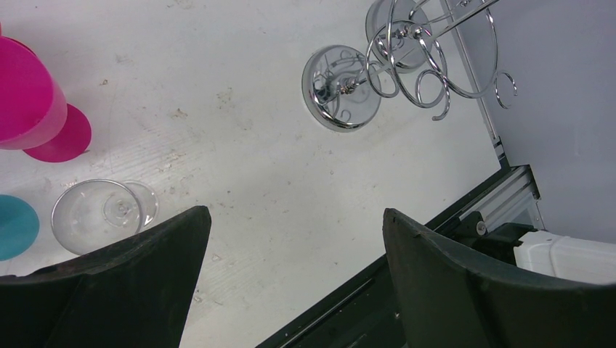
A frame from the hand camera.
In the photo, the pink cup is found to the left of the gripper.
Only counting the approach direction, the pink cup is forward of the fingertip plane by 4.3 in.
